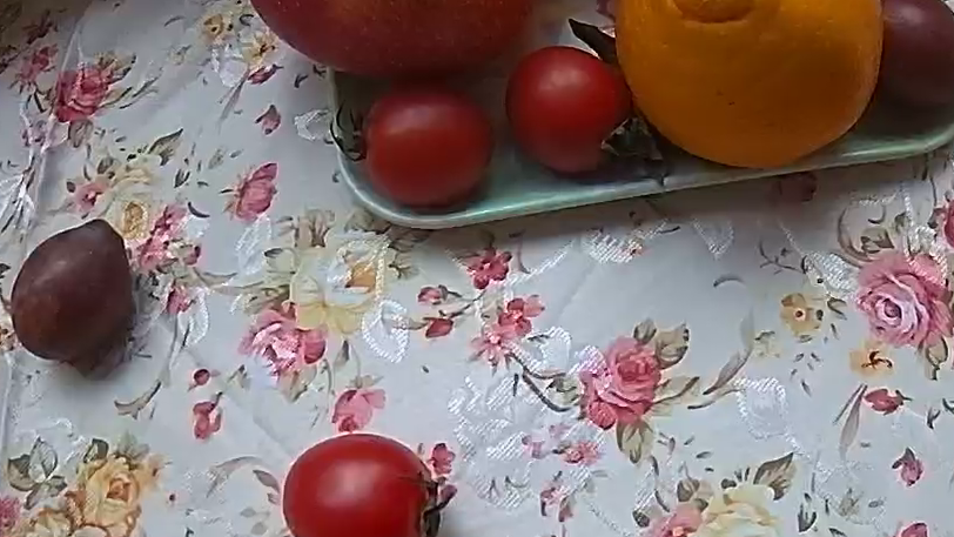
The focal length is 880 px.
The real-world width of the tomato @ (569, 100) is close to 3cm.
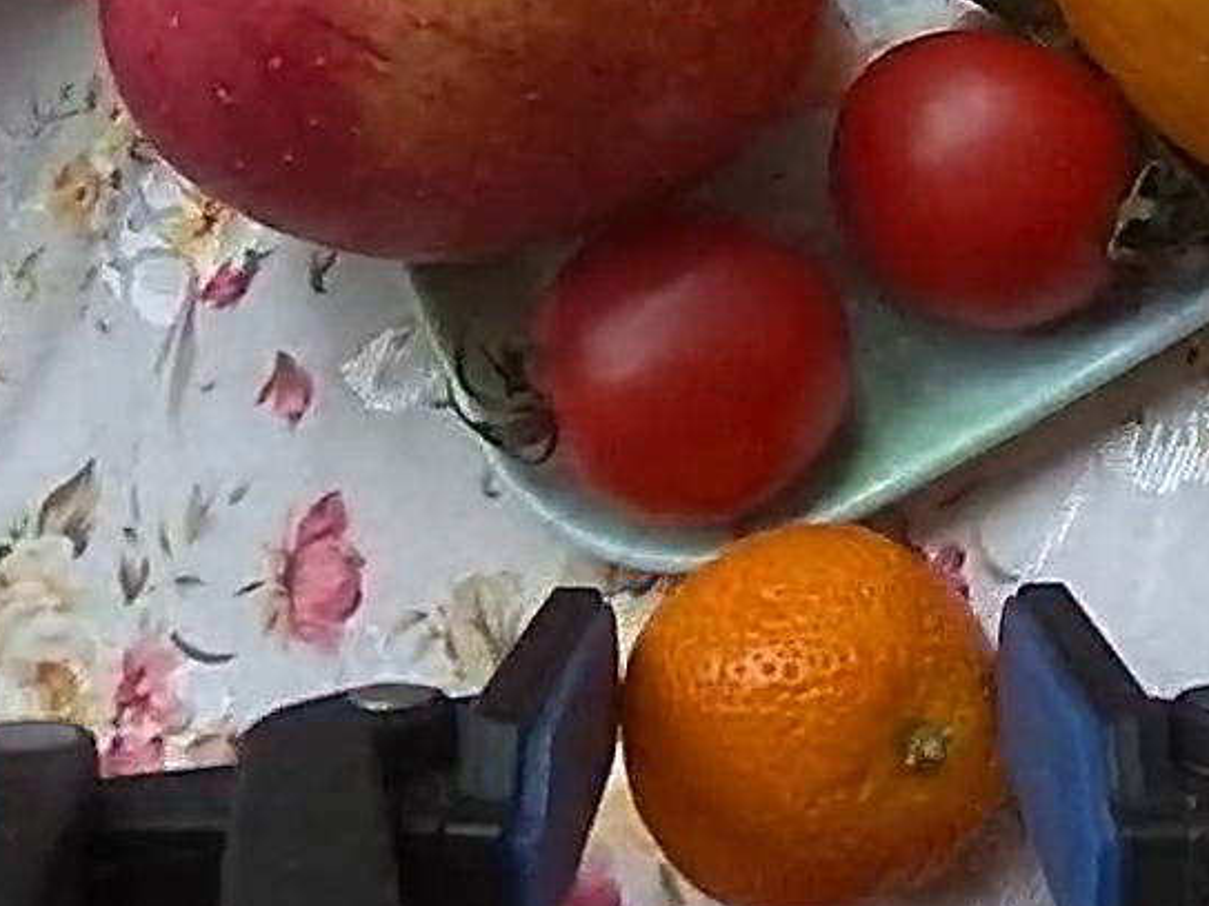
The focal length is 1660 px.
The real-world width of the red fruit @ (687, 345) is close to 3cm.
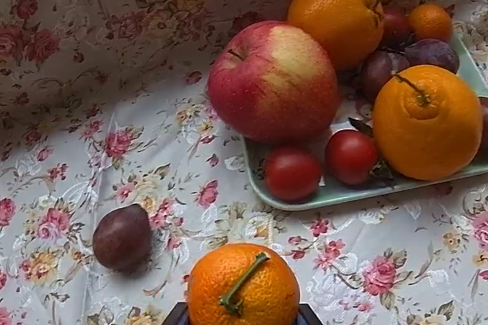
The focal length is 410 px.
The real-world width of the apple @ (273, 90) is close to 8cm.
